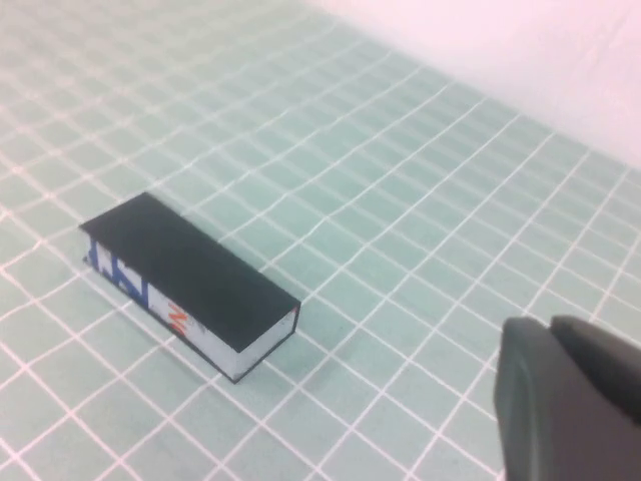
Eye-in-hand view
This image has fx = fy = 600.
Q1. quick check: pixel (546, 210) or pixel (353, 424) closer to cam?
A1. Pixel (353, 424).

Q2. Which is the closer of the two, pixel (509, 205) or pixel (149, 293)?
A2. Pixel (149, 293).

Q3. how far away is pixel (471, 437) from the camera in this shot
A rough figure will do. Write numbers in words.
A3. Forty-two centimetres.

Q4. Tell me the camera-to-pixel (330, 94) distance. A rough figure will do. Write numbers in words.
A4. Seventy-three centimetres.

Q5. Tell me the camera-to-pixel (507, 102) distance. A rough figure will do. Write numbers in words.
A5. Seventy-six centimetres.

